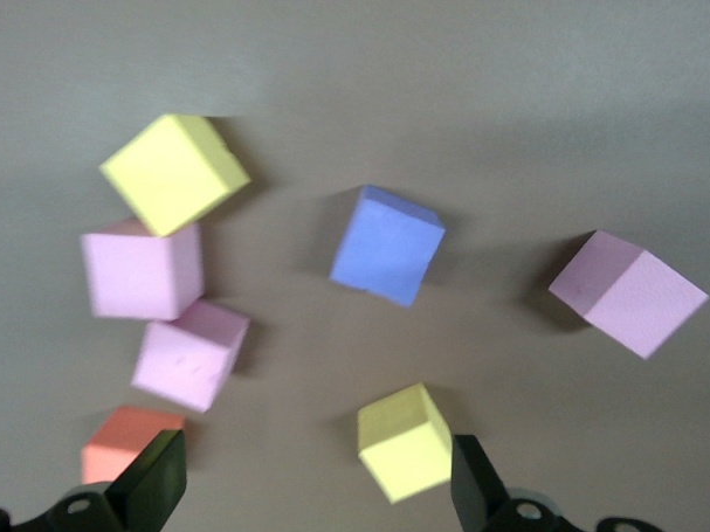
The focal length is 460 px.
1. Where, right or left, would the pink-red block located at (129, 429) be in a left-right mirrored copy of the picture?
right
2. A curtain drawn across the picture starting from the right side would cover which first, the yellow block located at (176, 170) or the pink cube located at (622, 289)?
the pink cube
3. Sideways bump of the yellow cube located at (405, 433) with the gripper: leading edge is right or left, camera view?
right
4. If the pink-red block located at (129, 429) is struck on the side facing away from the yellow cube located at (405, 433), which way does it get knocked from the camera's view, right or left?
right
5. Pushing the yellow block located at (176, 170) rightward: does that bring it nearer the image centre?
yes
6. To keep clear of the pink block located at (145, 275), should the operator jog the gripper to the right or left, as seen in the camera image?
right
